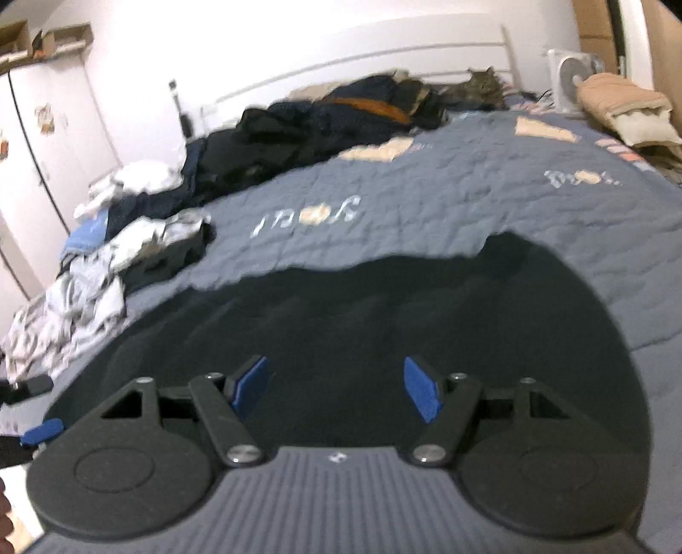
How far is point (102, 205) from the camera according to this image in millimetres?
1005

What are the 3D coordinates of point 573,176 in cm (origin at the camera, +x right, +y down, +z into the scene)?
(44.7, -21.0, 44.9)

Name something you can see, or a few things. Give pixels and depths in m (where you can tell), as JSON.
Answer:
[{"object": "cat", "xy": [482, 88], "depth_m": 0.991}, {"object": "folded beige blanket", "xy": [622, 107]}, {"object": "white fan", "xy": [571, 81], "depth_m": 0.980}]

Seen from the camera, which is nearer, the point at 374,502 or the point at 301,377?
the point at 374,502

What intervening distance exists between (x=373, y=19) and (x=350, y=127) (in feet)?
3.329

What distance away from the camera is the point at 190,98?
1.639 m

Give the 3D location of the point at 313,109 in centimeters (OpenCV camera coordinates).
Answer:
(-7.0, -53.3, 84.5)

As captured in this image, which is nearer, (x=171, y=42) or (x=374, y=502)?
(x=374, y=502)

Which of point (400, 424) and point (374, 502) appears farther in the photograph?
point (400, 424)

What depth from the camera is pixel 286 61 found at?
1419 mm

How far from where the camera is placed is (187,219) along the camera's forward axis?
62.2cm

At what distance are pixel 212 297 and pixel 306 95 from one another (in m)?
1.228

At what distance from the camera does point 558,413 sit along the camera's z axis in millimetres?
65

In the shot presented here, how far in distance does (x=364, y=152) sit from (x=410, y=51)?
102.1cm

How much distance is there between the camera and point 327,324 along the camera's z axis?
0.287 meters

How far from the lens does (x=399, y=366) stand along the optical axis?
0.232 m

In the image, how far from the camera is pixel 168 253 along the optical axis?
523 mm

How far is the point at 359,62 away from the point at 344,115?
2.812ft
